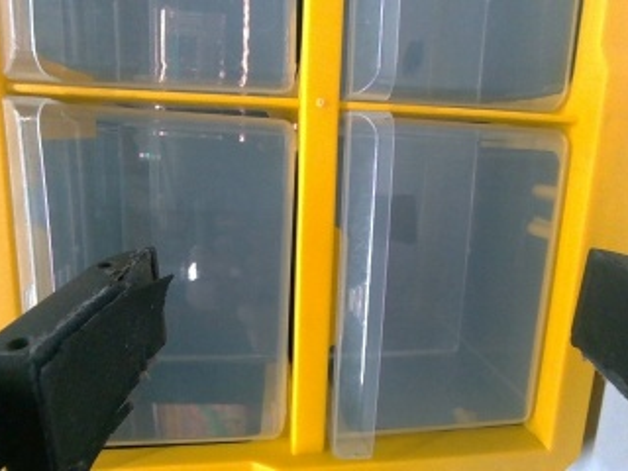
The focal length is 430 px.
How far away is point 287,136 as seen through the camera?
0.137 m

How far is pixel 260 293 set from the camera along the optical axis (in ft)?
0.480

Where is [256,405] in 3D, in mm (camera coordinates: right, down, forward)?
(-21, 61, 154)

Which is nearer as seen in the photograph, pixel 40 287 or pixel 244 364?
pixel 40 287

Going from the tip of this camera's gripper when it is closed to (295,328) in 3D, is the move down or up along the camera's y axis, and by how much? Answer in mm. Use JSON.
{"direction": "down", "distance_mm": 25}

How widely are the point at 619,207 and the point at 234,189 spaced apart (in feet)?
0.429

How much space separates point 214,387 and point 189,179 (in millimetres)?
73

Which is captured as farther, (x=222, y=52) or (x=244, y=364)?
(x=244, y=364)

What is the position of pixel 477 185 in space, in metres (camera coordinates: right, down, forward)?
(0.057, -0.017, 0.146)

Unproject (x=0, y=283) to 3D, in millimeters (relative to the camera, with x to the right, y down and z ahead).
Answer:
(-93, 14, 129)

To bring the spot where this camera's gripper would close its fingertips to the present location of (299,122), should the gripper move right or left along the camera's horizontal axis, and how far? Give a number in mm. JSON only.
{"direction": "left", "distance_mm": 18}

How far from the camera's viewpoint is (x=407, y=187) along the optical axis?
0.462 ft

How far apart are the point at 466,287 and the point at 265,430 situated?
90 millimetres

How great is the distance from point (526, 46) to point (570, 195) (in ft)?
0.176

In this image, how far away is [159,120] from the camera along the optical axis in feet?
0.434

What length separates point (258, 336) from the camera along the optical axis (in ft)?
0.490

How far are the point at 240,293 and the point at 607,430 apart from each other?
152 millimetres

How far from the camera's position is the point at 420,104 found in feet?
0.447

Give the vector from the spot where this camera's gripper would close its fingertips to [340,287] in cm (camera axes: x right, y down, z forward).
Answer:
(-0.5, 1.0, 3.0)

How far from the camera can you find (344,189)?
0.447 feet

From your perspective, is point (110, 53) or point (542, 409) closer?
point (110, 53)

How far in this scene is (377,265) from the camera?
139 mm

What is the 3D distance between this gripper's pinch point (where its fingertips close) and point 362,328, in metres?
0.039

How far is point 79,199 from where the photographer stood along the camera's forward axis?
0.135m
